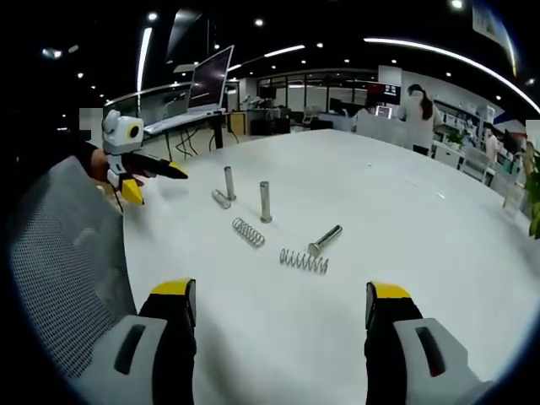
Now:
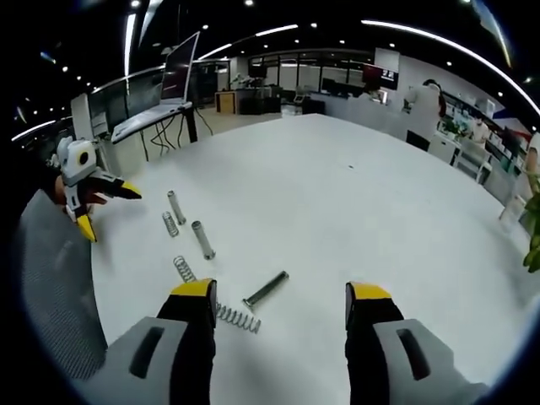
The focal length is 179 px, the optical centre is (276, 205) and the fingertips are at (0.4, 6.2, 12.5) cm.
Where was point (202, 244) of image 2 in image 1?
[264, 206]
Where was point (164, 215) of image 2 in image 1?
[213, 193]
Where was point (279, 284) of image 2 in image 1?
[335, 234]
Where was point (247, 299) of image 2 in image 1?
[315, 242]
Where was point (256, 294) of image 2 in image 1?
[321, 239]
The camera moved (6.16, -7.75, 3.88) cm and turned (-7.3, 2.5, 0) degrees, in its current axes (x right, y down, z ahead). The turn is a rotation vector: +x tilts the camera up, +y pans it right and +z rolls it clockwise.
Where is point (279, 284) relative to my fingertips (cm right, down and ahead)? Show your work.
Same point in image 1: (335, 234)
Lens distortion: small
Corrected for the turn = (335, 234) rotated by (7.3, -2.5, 0) degrees = (326, 211)
Parallax in y = 211 - 284 = -73 px
Pixels from centre = 211 - 205 = 6 px
Depth = (focal length × move down - pixels from centre × move ahead) / parallax = (179 × (-7.75) - 6 × 3.88) / (-73) = (-1387.25 - 23.28) / (-73) = -1410.53 / (-73) = 19.3 cm
Right of the camera ≈ 0.3 cm
Down from the camera ≈ 9.1 cm
From the fingertips = (right, down, depth) - fingertips = (0.3, 9.1, 19.3) - (0.4, 6.2, 12.5) = (-0.1, 2.9, 6.8) cm
If I closed now, would that point be between the fingertips? no
